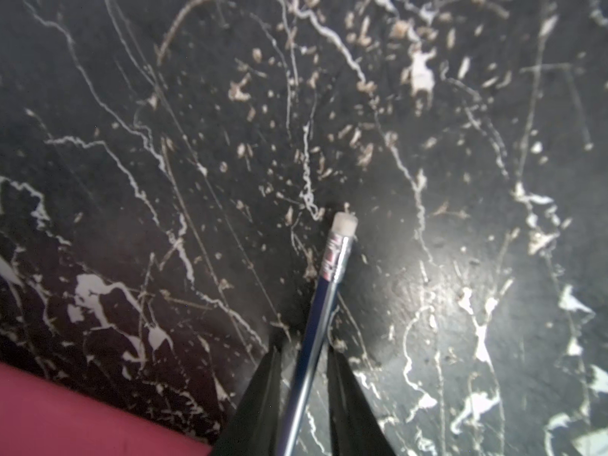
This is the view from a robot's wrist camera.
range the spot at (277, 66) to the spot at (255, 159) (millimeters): 24
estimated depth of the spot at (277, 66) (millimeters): 69
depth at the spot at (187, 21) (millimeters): 68
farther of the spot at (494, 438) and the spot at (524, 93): spot at (494, 438)
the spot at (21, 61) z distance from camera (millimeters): 75
